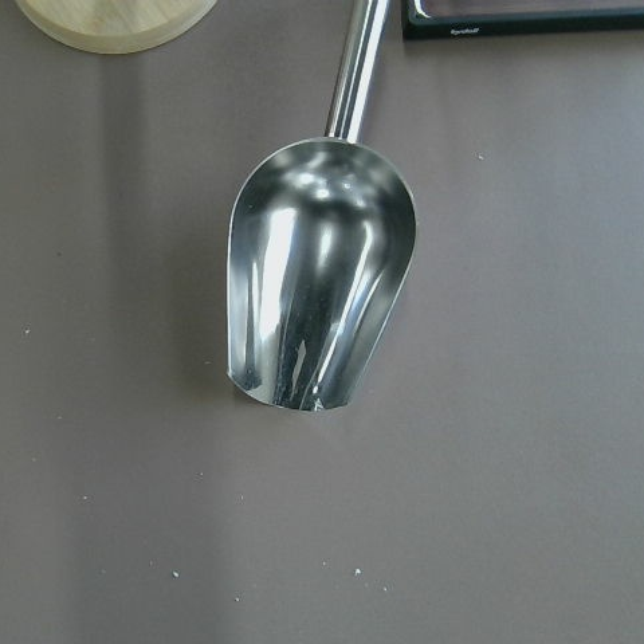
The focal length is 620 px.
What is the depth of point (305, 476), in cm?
35.6
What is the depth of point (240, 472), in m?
0.358
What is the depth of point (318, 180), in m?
0.335
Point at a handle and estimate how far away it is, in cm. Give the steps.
Pixel: (352, 77)
Edge pixels: (341, 64), (372, 72)
Apparent span = √((372 - 341)² + (72 - 64)²) = 32 px
Real span ≈ 1.6 cm
Depth = focal length · real span / apparent span = 620 · 1.6 / 32 = 31.0 cm
